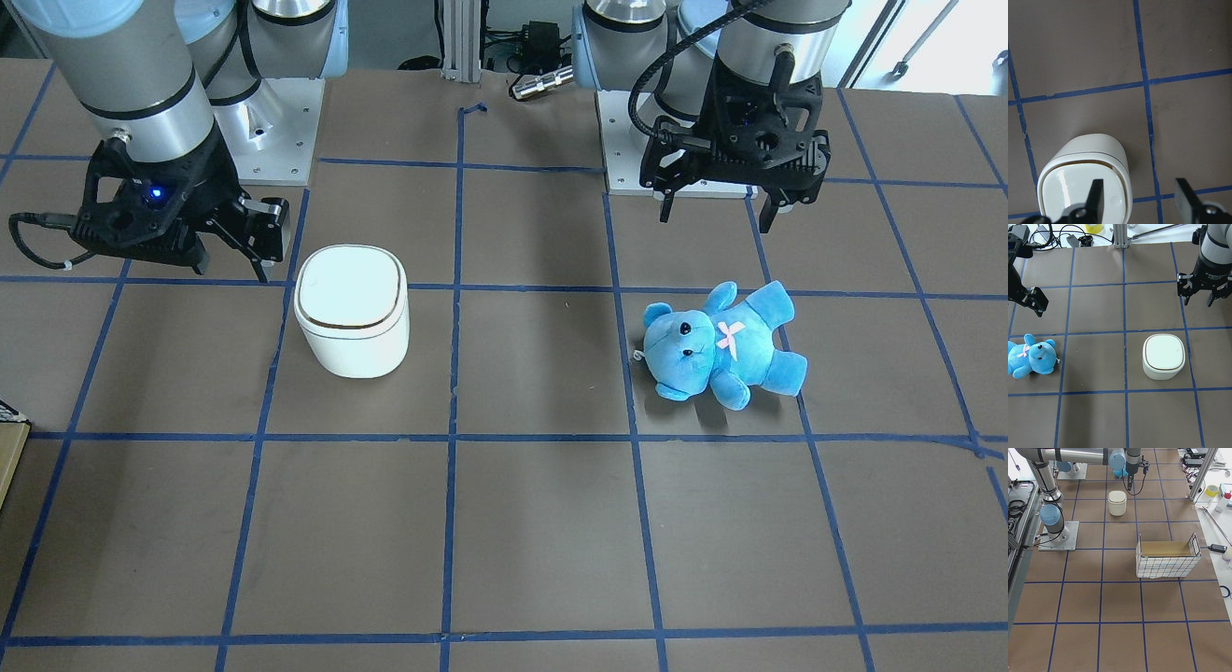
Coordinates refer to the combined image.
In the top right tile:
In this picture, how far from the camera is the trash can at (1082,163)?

About 28.3cm.

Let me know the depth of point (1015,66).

It's 39.6cm away.

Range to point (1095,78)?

I'd estimate 40.2cm.

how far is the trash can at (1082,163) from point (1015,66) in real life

roughly 23.7cm

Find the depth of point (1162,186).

Estimated at 44.4cm.

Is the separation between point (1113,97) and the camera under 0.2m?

no

